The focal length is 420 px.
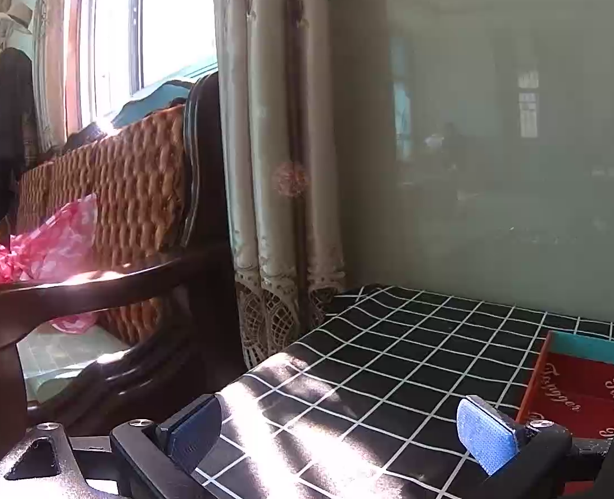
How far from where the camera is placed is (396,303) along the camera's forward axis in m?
0.563

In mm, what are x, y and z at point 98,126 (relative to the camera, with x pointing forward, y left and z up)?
(1131, 635, 386)

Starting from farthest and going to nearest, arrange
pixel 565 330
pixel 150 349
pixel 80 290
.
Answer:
1. pixel 150 349
2. pixel 80 290
3. pixel 565 330

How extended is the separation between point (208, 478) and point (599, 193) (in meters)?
0.541

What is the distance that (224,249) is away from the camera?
0.721m

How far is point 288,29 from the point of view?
22.71 inches

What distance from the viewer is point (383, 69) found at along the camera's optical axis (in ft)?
2.018

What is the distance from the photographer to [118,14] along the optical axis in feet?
4.264

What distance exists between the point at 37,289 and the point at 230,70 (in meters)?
0.418

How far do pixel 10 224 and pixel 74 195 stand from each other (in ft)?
3.377

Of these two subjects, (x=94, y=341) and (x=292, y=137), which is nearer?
(x=292, y=137)

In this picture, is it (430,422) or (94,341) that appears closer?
(430,422)

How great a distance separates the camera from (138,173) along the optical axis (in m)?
0.831

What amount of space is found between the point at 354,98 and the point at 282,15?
183 mm

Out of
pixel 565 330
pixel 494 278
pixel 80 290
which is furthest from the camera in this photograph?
pixel 494 278

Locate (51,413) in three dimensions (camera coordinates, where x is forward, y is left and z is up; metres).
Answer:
(0.520, 0.398, -0.234)

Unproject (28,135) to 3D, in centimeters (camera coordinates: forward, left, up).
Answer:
(159.5, 130.2, 57.0)

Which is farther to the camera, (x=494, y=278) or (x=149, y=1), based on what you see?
(x=149, y=1)

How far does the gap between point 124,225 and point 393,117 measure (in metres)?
0.593

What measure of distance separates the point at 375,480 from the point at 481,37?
56.4 cm

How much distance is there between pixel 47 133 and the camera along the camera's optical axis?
60.82 inches

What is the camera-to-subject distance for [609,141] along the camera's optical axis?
423 millimetres

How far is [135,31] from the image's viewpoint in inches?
48.04
